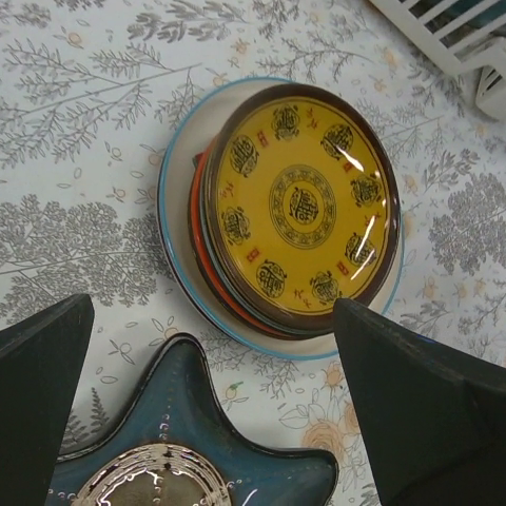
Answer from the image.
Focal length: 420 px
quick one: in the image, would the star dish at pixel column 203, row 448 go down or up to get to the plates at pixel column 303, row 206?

Up

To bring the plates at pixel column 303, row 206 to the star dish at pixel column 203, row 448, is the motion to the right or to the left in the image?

Left

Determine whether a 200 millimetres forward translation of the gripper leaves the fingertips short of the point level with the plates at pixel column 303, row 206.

No

